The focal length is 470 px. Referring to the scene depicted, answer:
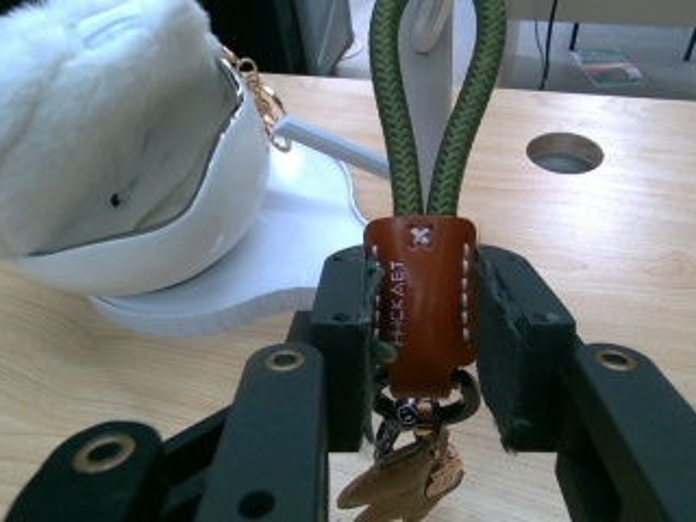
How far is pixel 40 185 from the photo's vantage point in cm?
16.6

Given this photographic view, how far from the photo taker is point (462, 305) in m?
0.097

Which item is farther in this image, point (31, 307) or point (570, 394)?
point (31, 307)

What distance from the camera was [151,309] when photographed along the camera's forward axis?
24.1 cm

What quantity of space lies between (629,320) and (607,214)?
3.01 inches

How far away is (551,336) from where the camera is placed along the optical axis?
0.240 ft

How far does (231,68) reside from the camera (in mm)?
223

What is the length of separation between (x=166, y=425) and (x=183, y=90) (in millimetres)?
143

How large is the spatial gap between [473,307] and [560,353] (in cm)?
2.6

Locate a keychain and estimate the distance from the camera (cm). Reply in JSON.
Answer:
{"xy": [420, 299], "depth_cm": 9.6}

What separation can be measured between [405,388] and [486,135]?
0.914 feet

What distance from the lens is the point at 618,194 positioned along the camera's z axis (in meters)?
0.273

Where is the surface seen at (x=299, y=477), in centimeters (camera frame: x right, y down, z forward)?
(-0.5, 2.4, 5.2)

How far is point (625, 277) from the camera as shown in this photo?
230mm

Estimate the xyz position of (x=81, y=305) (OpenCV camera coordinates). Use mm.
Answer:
(-145, 24, 268)

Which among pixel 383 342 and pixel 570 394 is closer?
pixel 570 394

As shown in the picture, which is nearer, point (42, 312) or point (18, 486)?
point (18, 486)

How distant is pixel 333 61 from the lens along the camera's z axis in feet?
5.702
